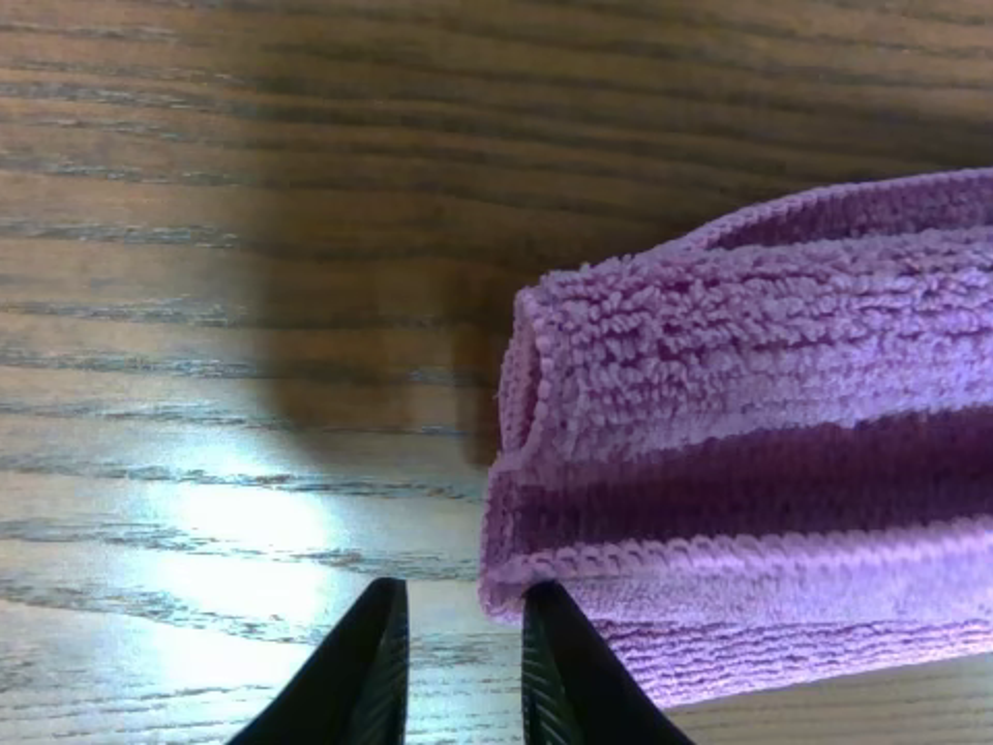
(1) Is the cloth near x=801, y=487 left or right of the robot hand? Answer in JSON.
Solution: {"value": "right"}
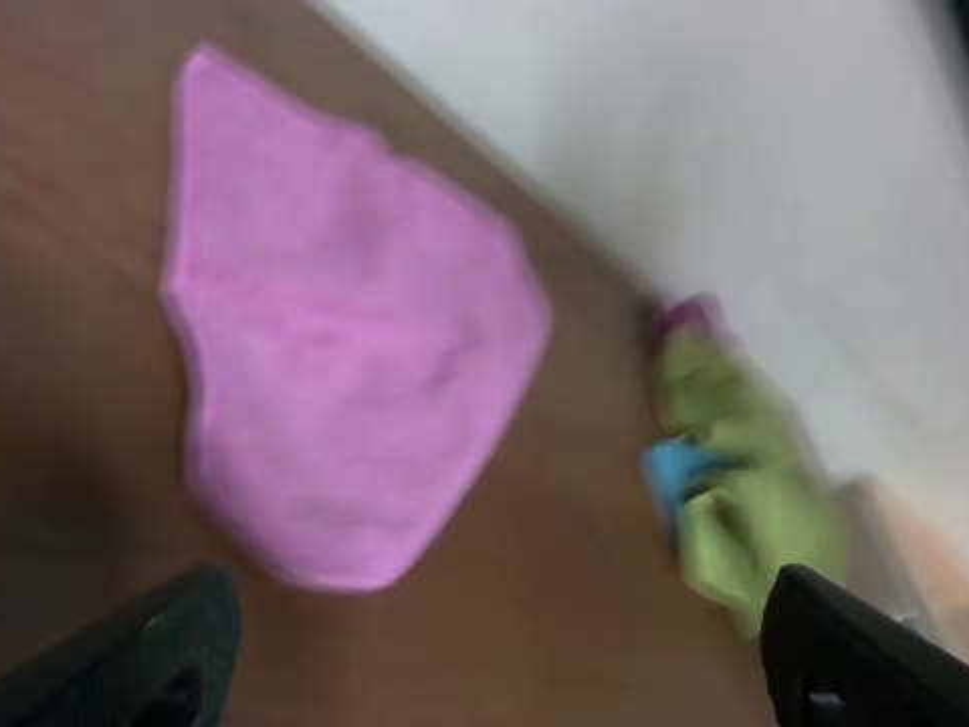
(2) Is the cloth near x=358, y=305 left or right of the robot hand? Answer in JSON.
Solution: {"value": "left"}
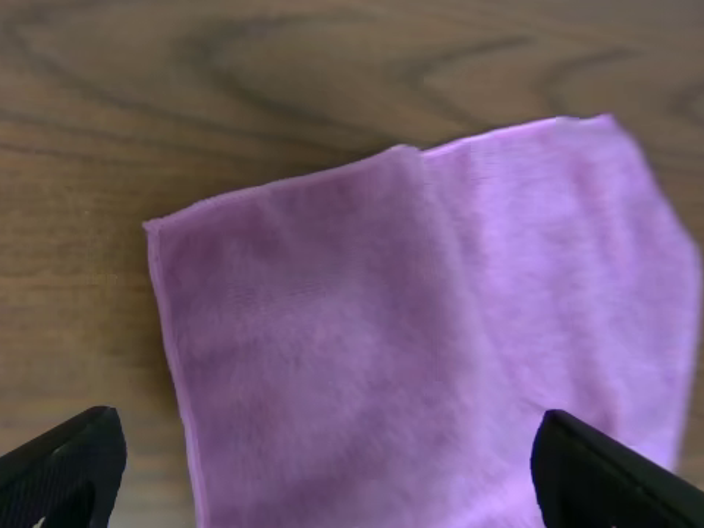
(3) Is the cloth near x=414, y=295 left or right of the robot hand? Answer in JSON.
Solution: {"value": "right"}
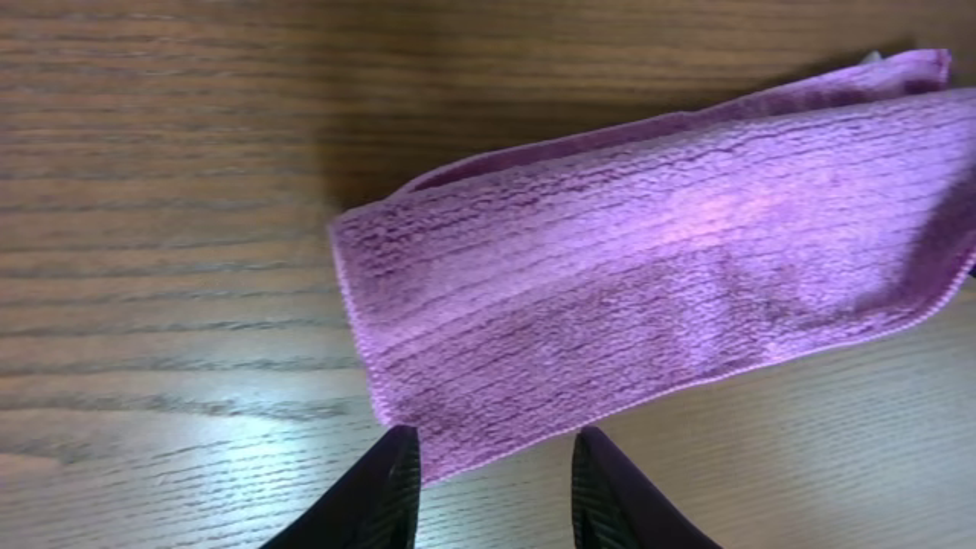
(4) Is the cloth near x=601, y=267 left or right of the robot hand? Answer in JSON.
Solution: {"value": "right"}
